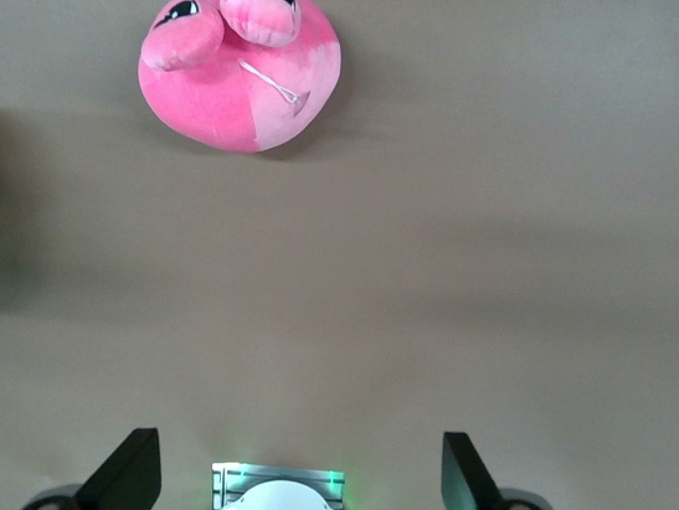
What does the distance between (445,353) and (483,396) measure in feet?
0.30

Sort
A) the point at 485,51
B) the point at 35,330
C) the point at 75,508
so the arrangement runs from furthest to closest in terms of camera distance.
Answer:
the point at 35,330
the point at 485,51
the point at 75,508

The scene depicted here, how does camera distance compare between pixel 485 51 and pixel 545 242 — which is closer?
pixel 485 51

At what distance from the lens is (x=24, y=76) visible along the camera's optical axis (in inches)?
20.50

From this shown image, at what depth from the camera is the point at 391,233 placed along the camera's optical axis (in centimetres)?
58.3

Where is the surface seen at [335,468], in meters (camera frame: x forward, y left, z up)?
(0.702, 0.005, -0.317)

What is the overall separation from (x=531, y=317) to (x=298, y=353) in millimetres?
309

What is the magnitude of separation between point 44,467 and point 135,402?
194 mm

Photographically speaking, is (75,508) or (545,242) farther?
(545,242)

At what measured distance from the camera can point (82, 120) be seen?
0.54m

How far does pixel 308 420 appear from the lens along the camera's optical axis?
673 millimetres

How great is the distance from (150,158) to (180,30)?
25.6 centimetres

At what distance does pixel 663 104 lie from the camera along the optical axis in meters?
0.54

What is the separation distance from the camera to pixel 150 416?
0.67m

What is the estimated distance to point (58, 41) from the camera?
51.0 centimetres

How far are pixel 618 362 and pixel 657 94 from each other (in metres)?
0.34

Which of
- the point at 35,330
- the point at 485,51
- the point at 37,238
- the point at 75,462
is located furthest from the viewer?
the point at 75,462

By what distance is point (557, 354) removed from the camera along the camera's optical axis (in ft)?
2.10

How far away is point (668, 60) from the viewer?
1.709 feet

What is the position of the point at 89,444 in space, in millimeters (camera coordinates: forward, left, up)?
(687, 364, -277)

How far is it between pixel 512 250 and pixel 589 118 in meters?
0.17

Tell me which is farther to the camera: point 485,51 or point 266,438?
point 266,438

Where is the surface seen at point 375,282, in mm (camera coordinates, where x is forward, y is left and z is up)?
(605, -45, -35)
